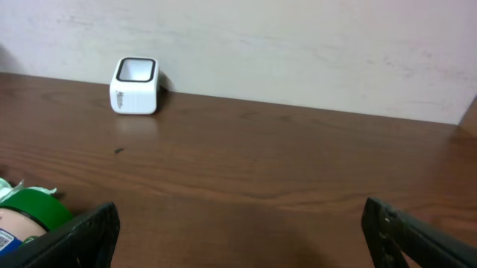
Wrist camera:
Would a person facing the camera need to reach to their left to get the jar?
no
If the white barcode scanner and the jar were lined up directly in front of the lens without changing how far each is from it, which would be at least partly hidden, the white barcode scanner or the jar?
the white barcode scanner
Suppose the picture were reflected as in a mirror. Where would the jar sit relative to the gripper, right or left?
right
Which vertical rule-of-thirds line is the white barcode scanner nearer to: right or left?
left
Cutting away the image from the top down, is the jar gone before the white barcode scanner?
no
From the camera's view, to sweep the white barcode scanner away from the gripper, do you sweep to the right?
no
